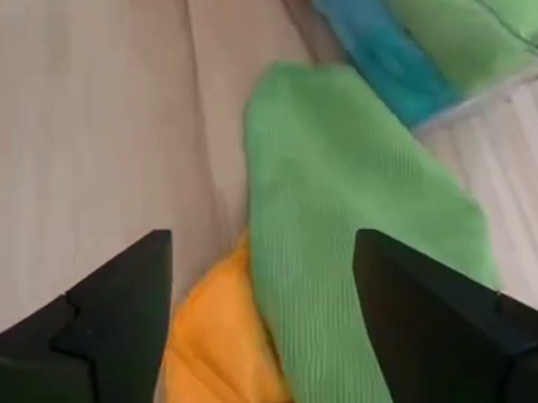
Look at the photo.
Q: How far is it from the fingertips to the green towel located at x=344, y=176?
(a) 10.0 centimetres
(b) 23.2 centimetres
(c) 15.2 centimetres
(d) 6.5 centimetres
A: c
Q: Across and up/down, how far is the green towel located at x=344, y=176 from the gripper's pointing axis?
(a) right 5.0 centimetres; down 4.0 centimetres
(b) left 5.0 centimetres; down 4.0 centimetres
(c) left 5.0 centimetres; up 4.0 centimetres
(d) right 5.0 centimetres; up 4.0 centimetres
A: a
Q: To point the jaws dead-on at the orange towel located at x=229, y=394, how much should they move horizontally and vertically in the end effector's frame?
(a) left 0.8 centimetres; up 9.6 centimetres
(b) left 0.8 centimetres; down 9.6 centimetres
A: b
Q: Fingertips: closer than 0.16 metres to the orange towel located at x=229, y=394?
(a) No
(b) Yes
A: b
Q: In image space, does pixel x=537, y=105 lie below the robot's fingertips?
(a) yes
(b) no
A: b
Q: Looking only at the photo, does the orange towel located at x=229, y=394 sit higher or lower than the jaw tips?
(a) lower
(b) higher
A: a
